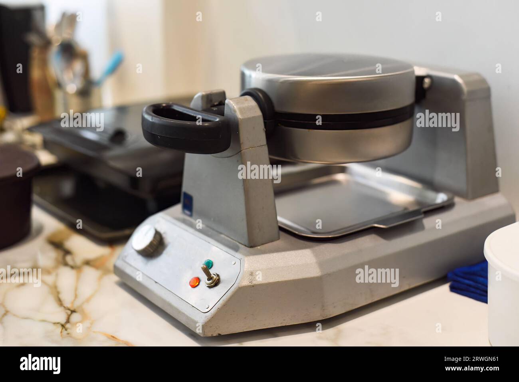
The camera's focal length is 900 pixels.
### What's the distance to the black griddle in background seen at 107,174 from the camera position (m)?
The depth is 1.210 m.

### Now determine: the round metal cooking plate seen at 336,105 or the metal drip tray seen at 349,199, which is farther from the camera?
I'd go with the metal drip tray.

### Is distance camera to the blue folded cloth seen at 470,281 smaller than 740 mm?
no

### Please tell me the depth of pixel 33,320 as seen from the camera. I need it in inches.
I'd estimate 39.5 in.

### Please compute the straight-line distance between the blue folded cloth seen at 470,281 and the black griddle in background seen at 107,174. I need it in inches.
About 19.6 in apart.

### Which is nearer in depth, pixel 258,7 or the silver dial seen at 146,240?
The silver dial seen at 146,240 is nearer the lens.

